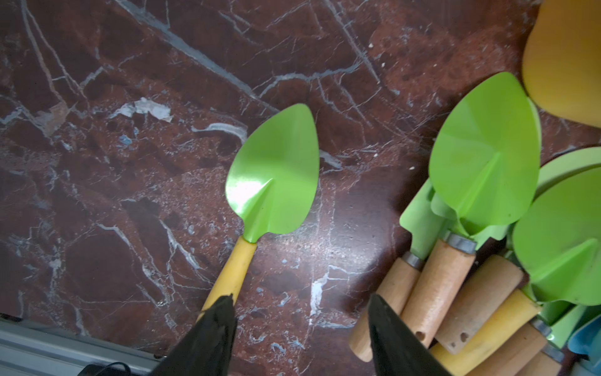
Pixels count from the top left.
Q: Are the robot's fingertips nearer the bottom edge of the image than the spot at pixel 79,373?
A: No.
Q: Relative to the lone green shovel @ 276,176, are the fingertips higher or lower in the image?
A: In the image, the fingertips appear lower than the lone green shovel @ 276,176.
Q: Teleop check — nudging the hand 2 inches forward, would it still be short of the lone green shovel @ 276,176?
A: Yes.
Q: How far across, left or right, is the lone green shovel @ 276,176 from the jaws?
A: The sideways correction needed to align the end effector with the lone green shovel @ 276,176 is 0.019 meters to the left.
